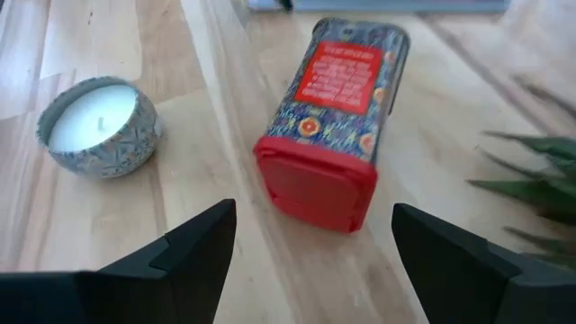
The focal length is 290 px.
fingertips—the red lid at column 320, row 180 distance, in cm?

1.2 cm

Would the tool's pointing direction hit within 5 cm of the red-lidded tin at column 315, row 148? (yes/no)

Yes

